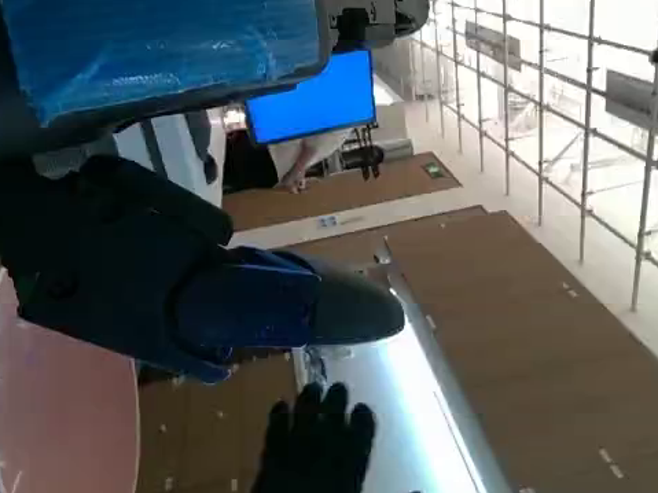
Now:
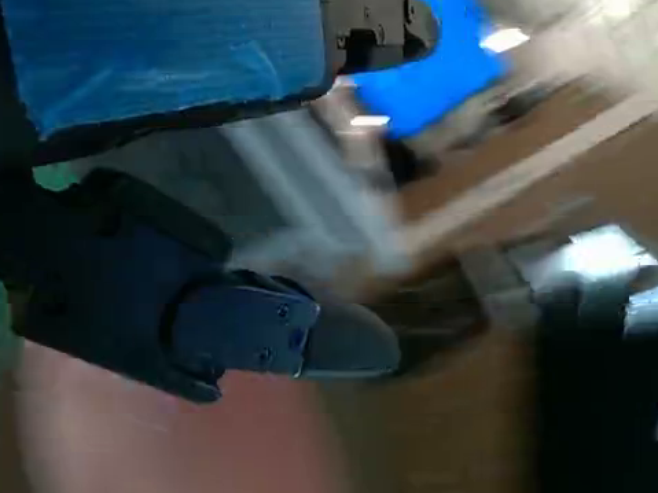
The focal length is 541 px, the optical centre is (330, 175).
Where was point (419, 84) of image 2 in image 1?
[298, 99]
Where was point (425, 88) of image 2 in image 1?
[301, 105]
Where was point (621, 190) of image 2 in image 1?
[432, 262]
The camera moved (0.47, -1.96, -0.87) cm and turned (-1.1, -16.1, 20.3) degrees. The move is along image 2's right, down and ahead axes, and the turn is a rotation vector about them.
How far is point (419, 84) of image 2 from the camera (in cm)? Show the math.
Match in image 1: (298, 99)
Lens distortion: small
Corrected for the turn = (298, 99) rotated by (1.1, 16.1, -20.3) degrees = (422, 76)
Disparity in y = 76 − 84 = -8 px, too small to triangulate
Estimated depth ≈ 145.6 cm
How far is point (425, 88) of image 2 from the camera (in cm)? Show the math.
Match in image 1: (301, 105)
Lens distortion: small
Corrected for the turn = (301, 105) rotated by (1.1, 16.1, -20.3) degrees = (427, 81)
Disparity in y = 81 − 88 = -7 px, too small to triangulate
Estimated depth ≈ 146.6 cm
